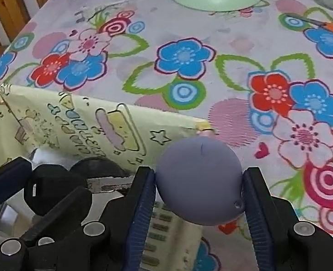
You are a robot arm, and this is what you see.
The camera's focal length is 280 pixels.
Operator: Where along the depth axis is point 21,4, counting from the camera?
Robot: Around 62.3cm.
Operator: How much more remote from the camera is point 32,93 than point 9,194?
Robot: Around 6.4cm.
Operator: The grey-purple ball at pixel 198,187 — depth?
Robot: Around 11.8cm.
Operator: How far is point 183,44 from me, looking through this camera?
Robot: Around 36.9cm.
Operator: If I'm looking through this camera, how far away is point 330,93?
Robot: Around 29.4cm.
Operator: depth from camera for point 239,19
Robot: Around 39.6cm.
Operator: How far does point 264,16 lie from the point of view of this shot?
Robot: Around 39.8cm.
